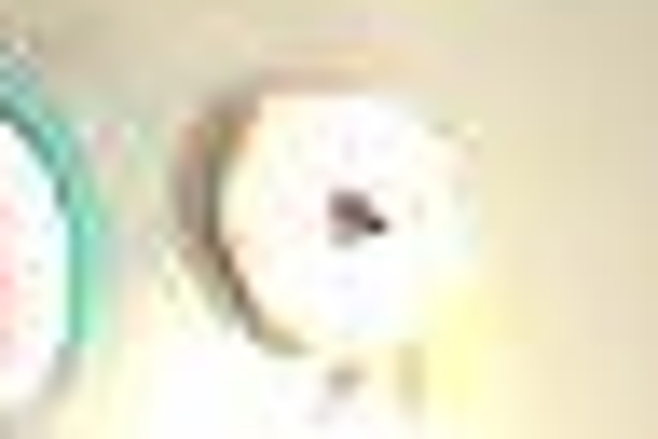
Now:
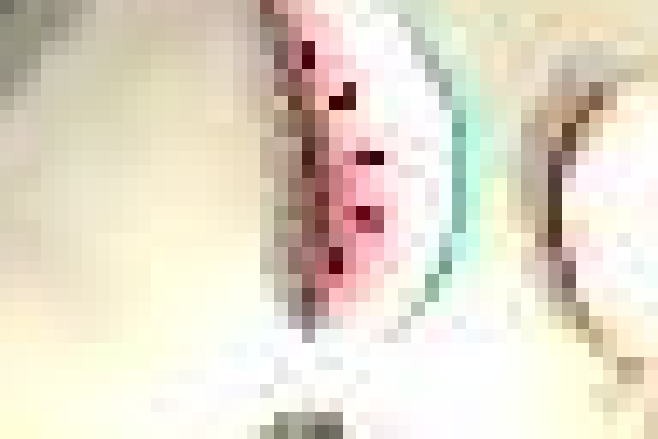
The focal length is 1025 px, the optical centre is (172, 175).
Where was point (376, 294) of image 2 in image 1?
[21, 350]
